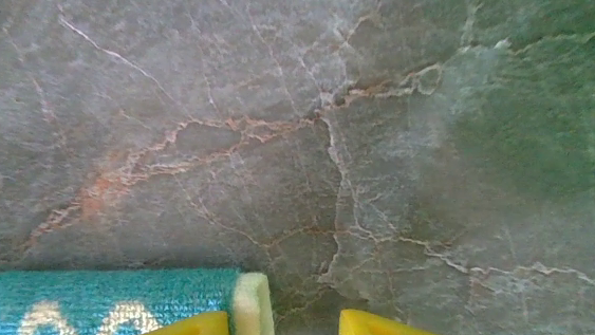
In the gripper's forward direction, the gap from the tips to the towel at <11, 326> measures 1 cm.
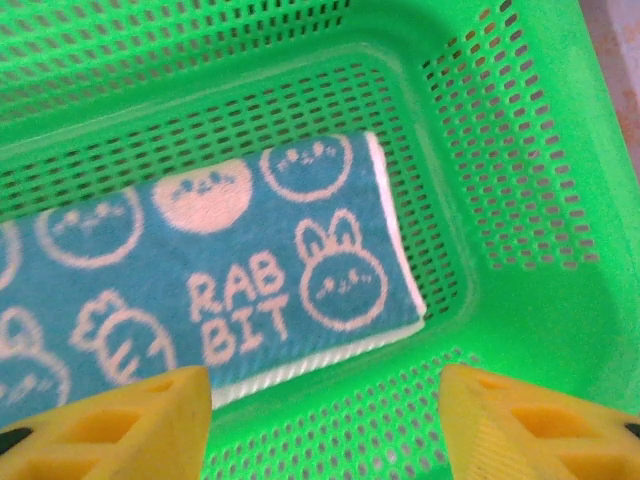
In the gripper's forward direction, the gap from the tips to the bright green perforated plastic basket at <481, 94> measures 14 cm.
